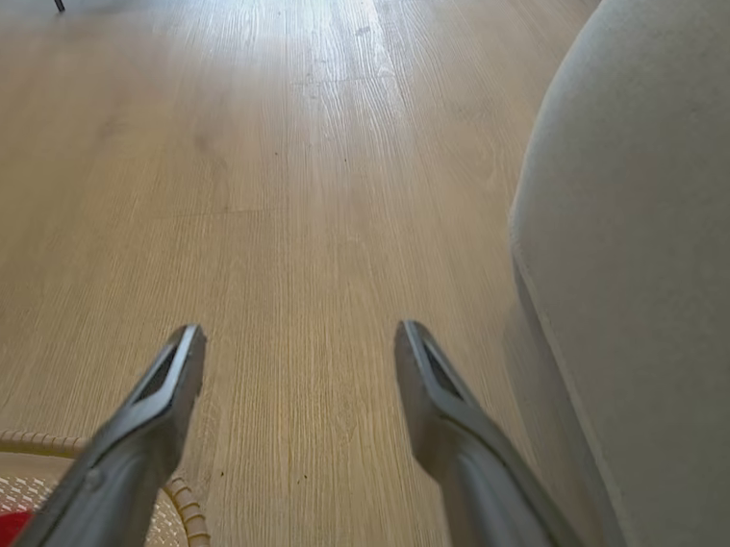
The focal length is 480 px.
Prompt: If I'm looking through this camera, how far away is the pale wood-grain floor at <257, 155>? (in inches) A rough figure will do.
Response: 25 inches

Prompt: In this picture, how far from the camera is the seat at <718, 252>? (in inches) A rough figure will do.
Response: 8 inches

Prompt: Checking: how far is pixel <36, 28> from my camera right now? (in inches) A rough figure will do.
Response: 36 inches

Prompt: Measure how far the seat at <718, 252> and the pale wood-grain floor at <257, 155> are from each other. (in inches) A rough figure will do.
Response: 21 inches

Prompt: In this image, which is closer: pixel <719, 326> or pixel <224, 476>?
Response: pixel <719, 326>

